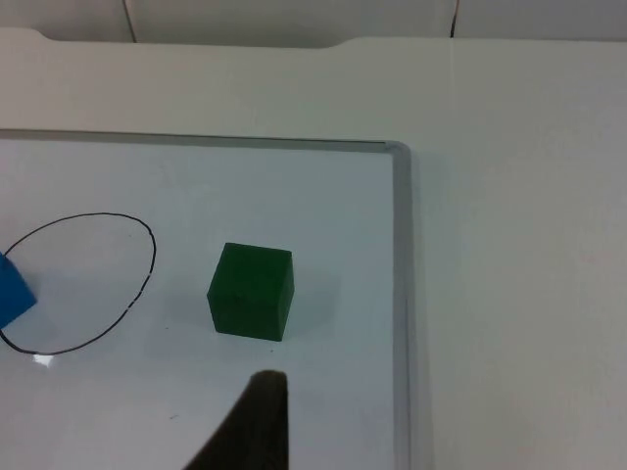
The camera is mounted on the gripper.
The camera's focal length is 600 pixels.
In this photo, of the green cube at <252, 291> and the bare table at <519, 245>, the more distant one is the bare table.
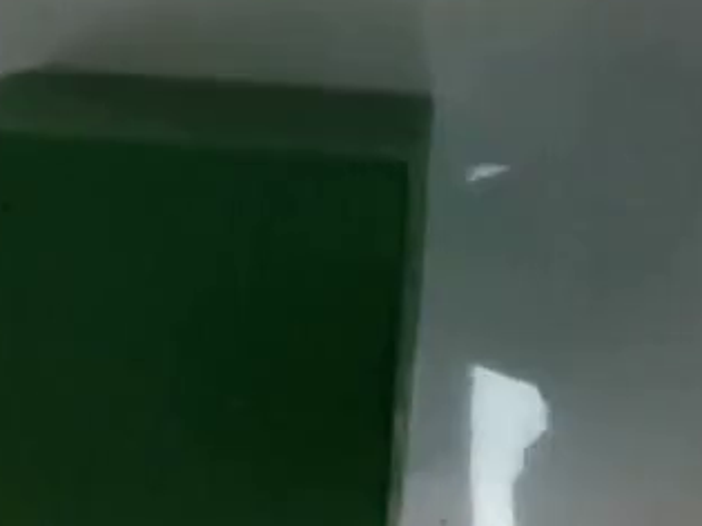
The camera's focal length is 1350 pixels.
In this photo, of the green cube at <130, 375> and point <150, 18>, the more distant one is point <150, 18>.
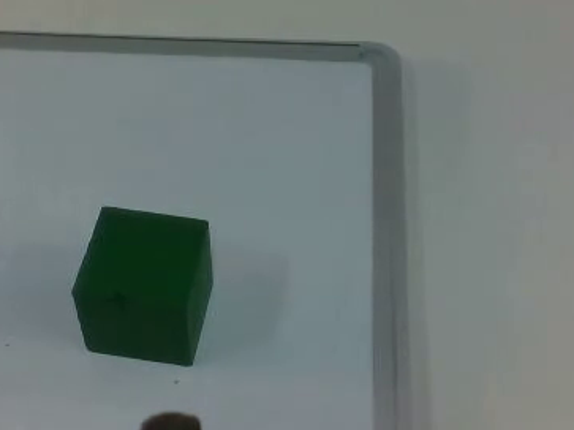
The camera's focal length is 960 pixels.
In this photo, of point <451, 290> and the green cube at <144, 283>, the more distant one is point <451, 290>.
